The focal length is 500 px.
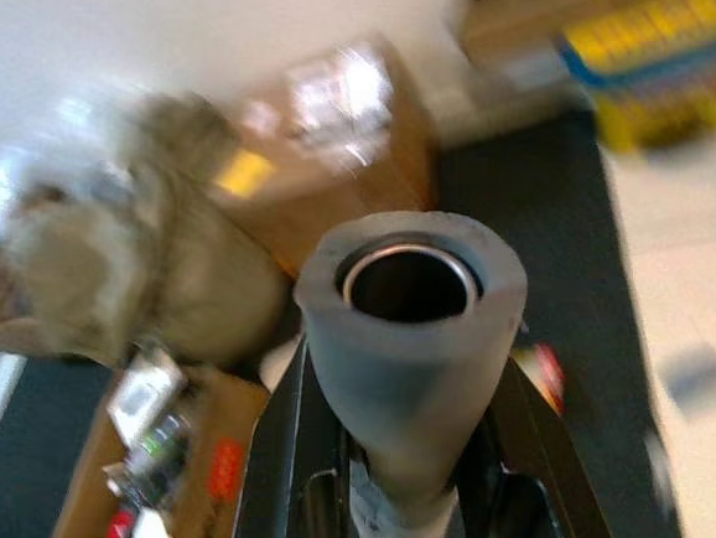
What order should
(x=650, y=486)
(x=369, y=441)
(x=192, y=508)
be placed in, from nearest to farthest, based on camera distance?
(x=369, y=441) < (x=650, y=486) < (x=192, y=508)

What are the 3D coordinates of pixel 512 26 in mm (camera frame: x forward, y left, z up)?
(791, -244, 384)

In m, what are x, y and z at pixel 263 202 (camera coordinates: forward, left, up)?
(0.957, 0.181, 0.127)

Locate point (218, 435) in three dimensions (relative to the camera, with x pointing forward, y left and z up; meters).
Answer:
(0.973, 0.267, -0.317)

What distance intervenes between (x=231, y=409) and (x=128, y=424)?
10.10 inches

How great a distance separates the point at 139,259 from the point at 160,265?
0.041 meters

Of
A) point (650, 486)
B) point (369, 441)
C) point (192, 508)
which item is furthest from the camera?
point (192, 508)

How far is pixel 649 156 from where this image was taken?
92.1cm

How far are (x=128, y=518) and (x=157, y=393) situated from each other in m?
0.260

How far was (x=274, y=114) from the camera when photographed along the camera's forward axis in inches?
41.88

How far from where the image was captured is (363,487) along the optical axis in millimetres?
85

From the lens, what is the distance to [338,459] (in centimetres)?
6.8

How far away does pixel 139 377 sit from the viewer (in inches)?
42.19

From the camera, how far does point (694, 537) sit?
0.683 metres

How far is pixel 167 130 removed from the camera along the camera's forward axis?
1009mm

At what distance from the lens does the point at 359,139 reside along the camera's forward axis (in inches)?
37.09

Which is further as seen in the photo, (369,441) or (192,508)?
(192,508)

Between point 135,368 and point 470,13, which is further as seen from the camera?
point 135,368

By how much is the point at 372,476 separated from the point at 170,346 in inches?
41.63

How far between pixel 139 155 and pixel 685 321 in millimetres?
1001

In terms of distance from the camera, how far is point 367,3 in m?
0.899

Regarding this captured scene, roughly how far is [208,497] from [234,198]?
560mm

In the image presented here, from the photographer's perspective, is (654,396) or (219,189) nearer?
(654,396)
